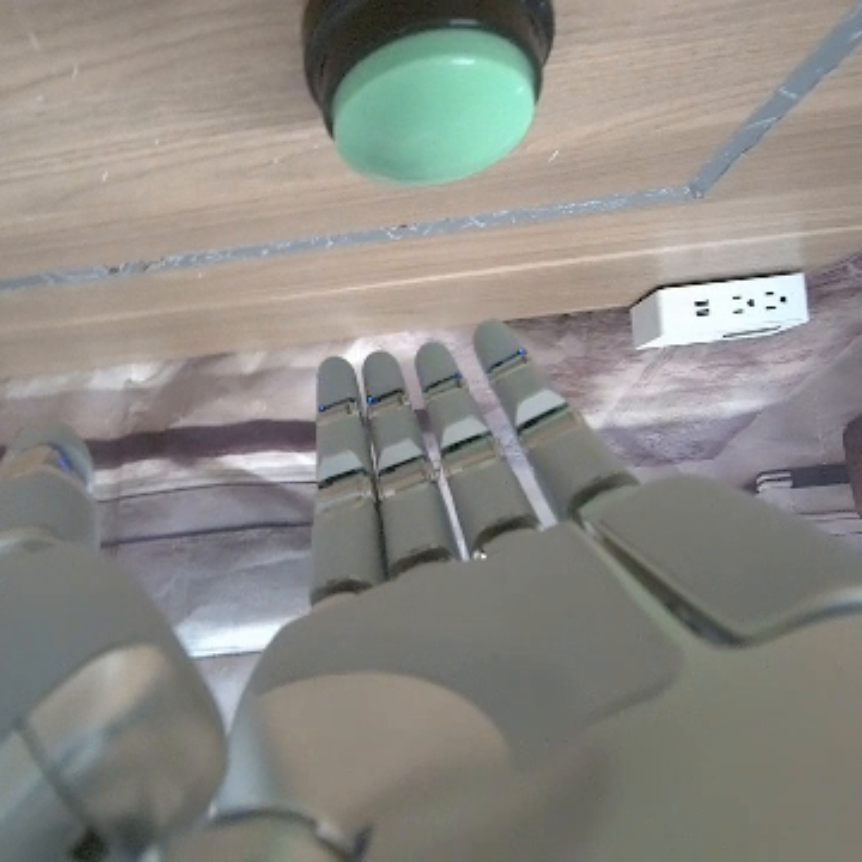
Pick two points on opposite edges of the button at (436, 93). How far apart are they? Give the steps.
Physical span ~ 7.4 cm
Opposite edges: (310, 93), (539, 93)
Span in pixels = 539 - 310 = 229 px
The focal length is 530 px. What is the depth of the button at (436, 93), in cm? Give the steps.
Distance = focal length * physical span / span in pixels = 530 * 7.4 / 229 = 17.1 cm
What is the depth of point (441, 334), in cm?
60.7
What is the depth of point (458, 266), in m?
0.408
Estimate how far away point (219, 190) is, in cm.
26.9
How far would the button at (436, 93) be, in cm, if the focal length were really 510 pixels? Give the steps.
Distance = focal length * physical span / span in pixels = 510 * 7.4 / 229 = 16.5 cm
